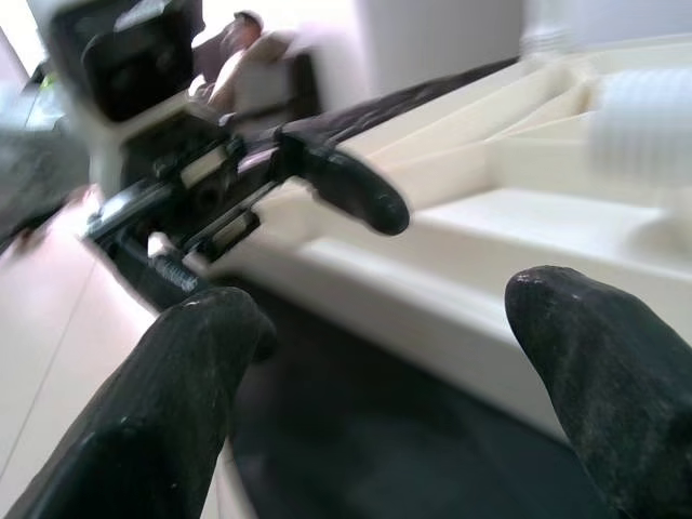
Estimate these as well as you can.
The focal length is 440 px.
What distance is there between the surface at x=111, y=384 and the surface at x=518, y=137?
A: 61.3 centimeters
B: 28.3 centimeters
B: 28.3 centimeters
Seen from the camera, which is farther off, the surface at x=413, y=431 or the surface at x=636, y=369?
A: the surface at x=413, y=431
B: the surface at x=636, y=369
A: the surface at x=413, y=431
Determine whether the surface at x=111, y=384 is positioned at a distance of less than 8.6 centimeters from the camera.
A: Yes
B: No
A: Yes
Nearer to camera: the surface at x=612, y=439, or the surface at x=518, y=137?
A: the surface at x=518, y=137
B: the surface at x=612, y=439
B: the surface at x=612, y=439
Please estimate how far the surface at x=636, y=369 lies from the surface at x=612, y=439.
A: 1.3 centimeters
B: 2.5 centimeters
C: 4.6 centimeters
D: 8.4 centimeters
A: 1.3 centimeters
From the camera, how far is the surface at x=581, y=413?
A: 7.4 centimeters
B: 3.6 centimeters
A: 7.4 centimeters
Where along the depth axis is the surface at x=455, y=473, counting from the camera?
A: 27.5 centimeters
B: 12.6 centimeters
B: 12.6 centimeters
